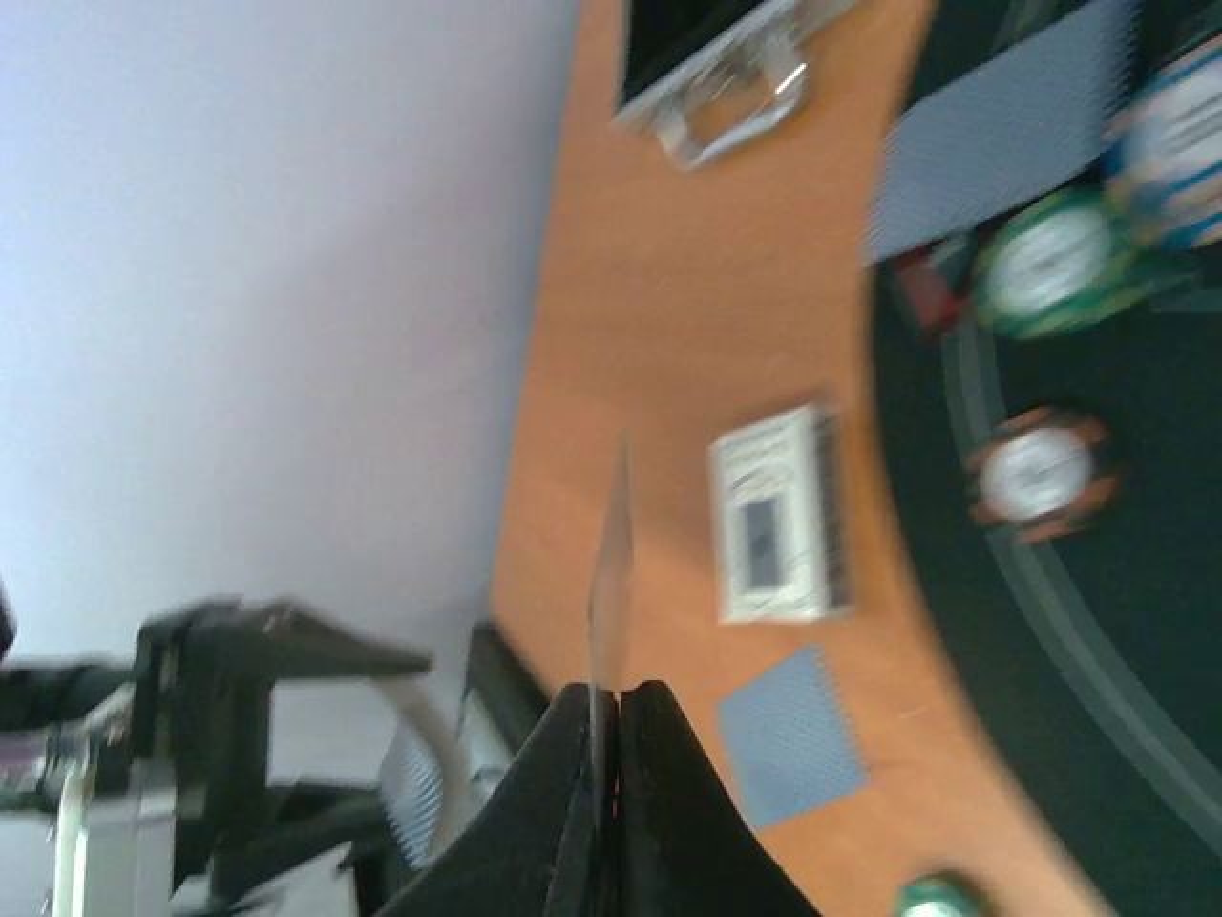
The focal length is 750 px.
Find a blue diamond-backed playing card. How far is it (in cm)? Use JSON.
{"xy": [795, 763], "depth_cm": 33.3}
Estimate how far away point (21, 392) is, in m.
0.554
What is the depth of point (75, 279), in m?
0.551
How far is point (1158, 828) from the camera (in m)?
0.204
